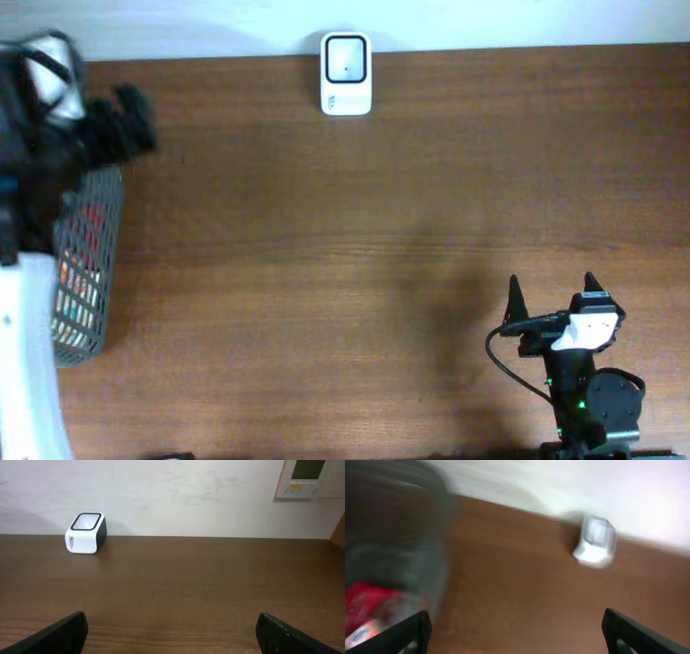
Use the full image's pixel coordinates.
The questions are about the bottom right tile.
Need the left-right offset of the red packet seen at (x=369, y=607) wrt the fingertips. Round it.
Left: 12 inches
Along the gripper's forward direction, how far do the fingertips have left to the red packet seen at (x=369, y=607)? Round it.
8 inches
